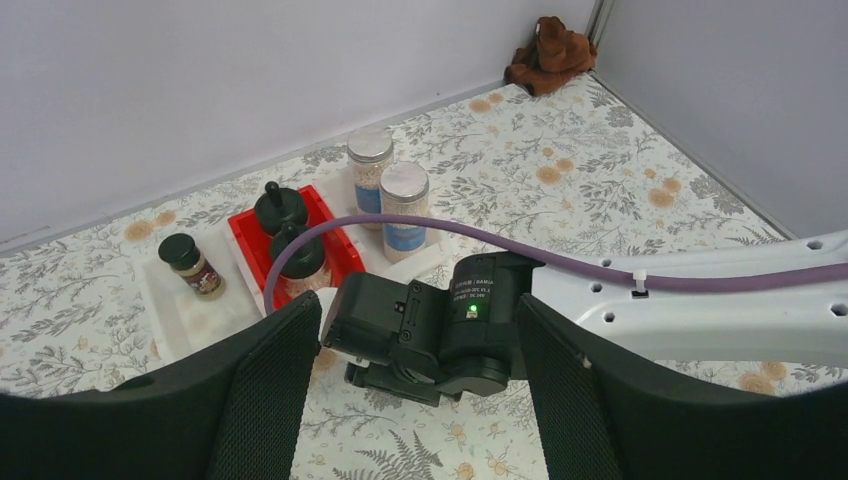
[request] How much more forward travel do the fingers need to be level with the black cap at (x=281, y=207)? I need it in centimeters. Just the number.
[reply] 29.0
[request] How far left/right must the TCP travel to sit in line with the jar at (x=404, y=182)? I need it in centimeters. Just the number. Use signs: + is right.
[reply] -2.4
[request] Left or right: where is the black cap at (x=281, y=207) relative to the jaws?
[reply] left
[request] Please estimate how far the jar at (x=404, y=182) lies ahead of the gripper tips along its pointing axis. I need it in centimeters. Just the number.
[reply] 29.6
